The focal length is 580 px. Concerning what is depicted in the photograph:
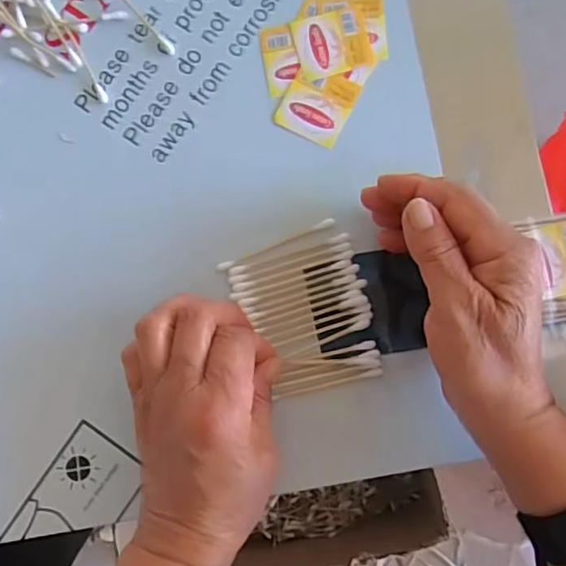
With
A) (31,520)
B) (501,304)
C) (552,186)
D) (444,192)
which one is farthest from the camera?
(552,186)

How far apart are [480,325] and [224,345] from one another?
0.120m

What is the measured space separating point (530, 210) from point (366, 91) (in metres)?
0.117

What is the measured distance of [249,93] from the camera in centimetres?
34.7

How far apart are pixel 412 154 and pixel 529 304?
4.87 inches

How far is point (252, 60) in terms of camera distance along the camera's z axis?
0.349 m

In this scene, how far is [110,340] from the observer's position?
33.7cm

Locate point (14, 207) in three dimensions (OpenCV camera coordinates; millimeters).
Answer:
(-161, -45, 346)

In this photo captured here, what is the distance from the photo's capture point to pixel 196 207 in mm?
344

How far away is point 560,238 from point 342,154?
0.428 feet

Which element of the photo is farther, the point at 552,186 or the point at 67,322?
the point at 552,186

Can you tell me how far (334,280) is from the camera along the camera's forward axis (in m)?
0.333

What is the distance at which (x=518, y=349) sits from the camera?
251 mm

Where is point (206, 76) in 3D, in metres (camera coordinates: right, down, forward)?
(-0.046, -0.125, 0.349)

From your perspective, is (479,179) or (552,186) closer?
(479,179)

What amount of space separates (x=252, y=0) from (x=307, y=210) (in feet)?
0.443

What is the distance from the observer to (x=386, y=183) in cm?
29.9

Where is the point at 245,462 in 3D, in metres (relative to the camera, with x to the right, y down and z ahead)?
(-0.018, 0.084, 0.269)

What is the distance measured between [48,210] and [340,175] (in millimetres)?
176

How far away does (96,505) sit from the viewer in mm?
327

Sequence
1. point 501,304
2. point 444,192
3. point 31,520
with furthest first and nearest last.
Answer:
point 31,520 > point 444,192 > point 501,304

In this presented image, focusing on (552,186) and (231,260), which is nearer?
(231,260)

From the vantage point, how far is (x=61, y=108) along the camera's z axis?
35.0 cm
